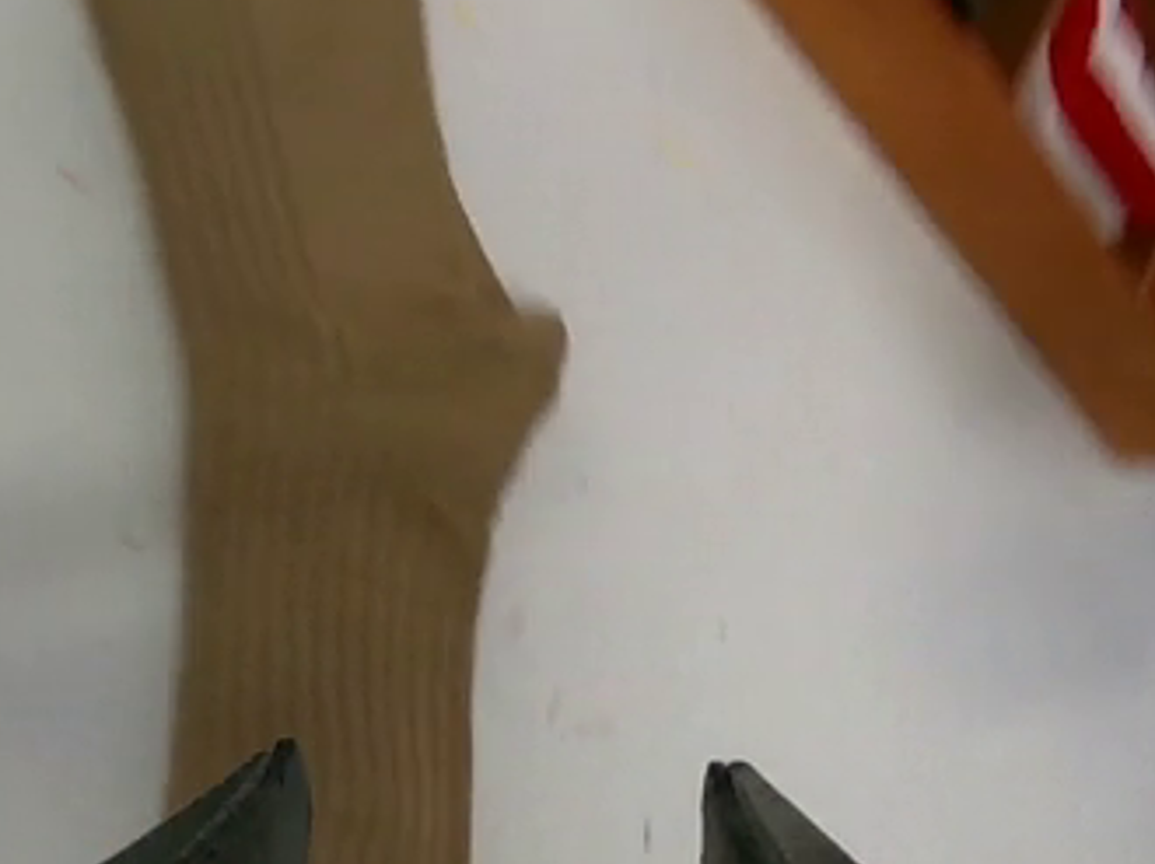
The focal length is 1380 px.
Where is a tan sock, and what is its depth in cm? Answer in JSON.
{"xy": [369, 386], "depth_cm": 31.6}
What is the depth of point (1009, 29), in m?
0.395
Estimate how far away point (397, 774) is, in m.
0.334
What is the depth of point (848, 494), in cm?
42.9
